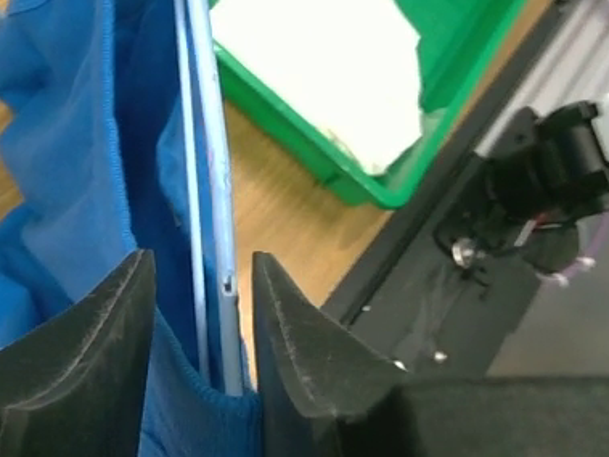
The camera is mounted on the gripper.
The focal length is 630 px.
[request] I'd like the distance from the camera to the green tray at (466, 0). In centimetres, please. Format: JSON
[reply] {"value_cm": 67.7}
[request] From the camera's point of view, is pixel (523, 87) or pixel (341, 230) farther away? Format: JSON
[reply] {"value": "pixel (523, 87)"}
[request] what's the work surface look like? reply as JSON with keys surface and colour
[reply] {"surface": "smooth, wood-look tabletop", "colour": "light brown"}
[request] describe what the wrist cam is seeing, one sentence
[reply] Dark gripper fingers are at a piece of blue fabric with a light-coloured zip or trim, over a wood-coloured table with a green tray holding something white, and some dark equipment off to the right.
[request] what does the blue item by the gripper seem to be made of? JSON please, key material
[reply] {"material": "fabric"}
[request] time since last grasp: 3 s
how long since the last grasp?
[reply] 3 s
